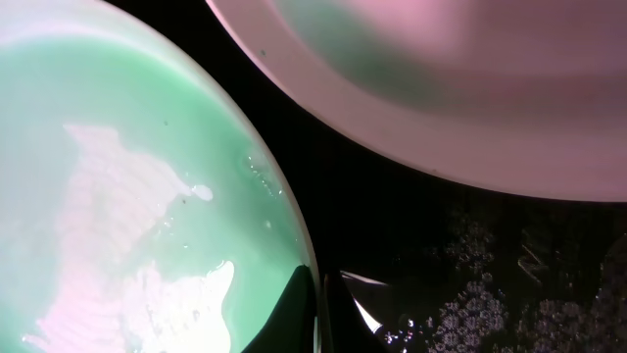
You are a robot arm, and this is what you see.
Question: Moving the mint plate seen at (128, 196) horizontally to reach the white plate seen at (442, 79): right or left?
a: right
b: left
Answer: a: right

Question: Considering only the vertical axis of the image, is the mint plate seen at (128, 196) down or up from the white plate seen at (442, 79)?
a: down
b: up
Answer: a: down

